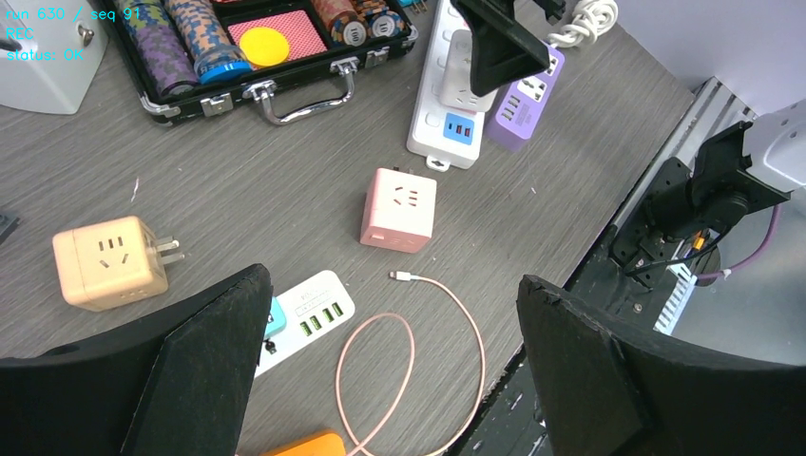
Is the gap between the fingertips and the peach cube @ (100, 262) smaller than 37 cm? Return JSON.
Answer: {"answer": true}
